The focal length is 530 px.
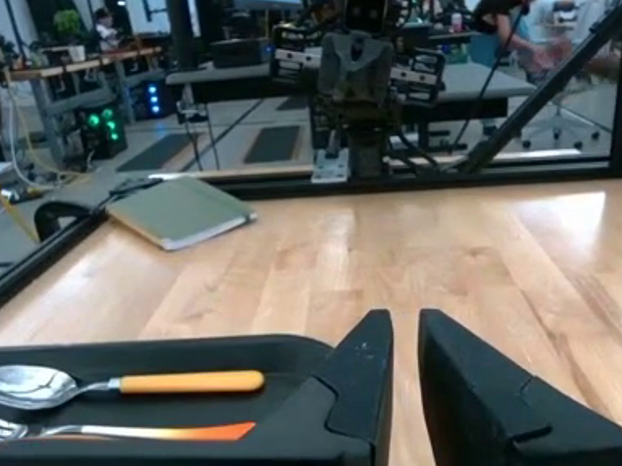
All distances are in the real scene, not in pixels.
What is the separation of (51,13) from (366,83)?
4.99m

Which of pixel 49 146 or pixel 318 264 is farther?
pixel 49 146

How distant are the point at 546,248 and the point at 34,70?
463.8 centimetres

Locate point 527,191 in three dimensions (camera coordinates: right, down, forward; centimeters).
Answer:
(29.9, -5.7, 70.1)

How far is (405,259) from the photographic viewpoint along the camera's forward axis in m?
0.54

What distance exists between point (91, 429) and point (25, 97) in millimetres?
5096

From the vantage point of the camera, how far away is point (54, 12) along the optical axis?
4642mm

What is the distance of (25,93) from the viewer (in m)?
4.71

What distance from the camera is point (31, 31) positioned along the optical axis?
4.73 m

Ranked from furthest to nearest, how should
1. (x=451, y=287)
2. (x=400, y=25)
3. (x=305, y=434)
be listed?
(x=400, y=25) > (x=451, y=287) > (x=305, y=434)

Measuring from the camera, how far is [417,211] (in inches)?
26.30

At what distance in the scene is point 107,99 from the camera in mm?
4915

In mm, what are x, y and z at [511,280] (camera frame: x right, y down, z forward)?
(187, 45, 473)

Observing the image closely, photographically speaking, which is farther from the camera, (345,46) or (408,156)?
(408,156)

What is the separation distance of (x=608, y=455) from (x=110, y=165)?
494.4cm

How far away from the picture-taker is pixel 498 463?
0.06 m

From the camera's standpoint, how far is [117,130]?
16.291 ft

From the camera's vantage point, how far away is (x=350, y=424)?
0.202 feet

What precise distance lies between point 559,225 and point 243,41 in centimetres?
83.9

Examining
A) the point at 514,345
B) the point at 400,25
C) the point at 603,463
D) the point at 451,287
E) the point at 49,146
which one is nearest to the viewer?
the point at 603,463

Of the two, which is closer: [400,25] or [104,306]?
[104,306]

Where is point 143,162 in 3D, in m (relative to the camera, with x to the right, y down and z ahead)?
(-1.374, -0.579, 4.484)

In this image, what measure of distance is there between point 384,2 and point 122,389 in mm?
447
